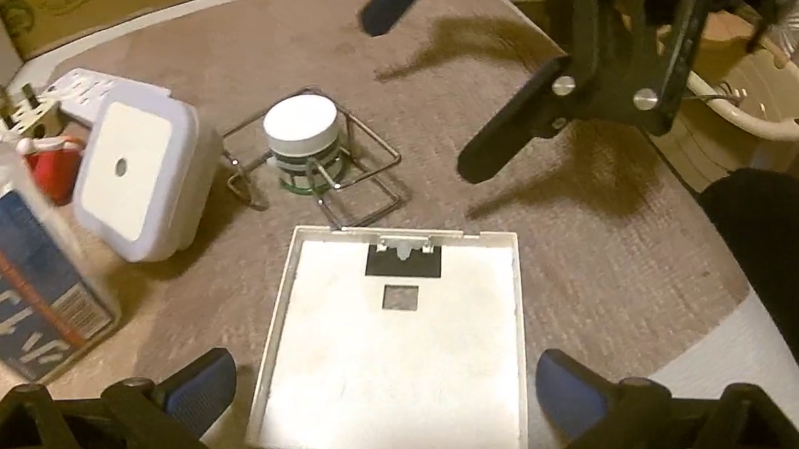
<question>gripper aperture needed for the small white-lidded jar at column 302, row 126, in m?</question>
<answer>Approx. 0.03 m.</answer>
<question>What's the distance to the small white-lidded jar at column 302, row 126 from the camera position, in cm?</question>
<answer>Approx. 19 cm.</answer>
